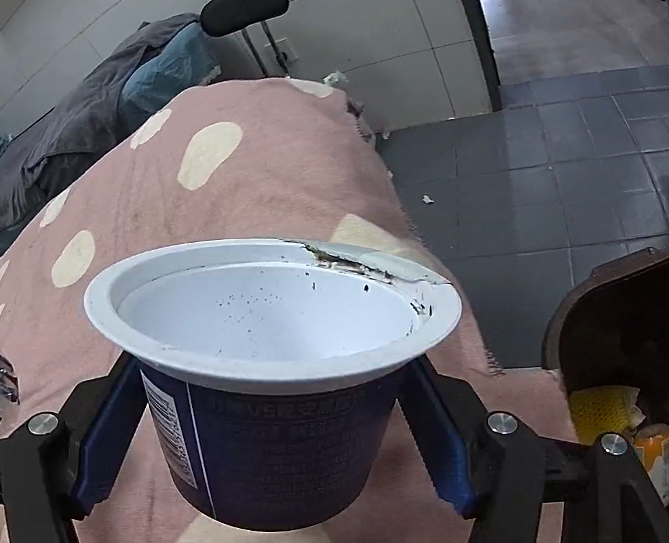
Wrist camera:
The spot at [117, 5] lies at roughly 1125 millimeters from the camera.
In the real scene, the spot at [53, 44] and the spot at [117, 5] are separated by 435 millimeters, point to point.
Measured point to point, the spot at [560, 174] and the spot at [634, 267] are 859 millimeters apart.
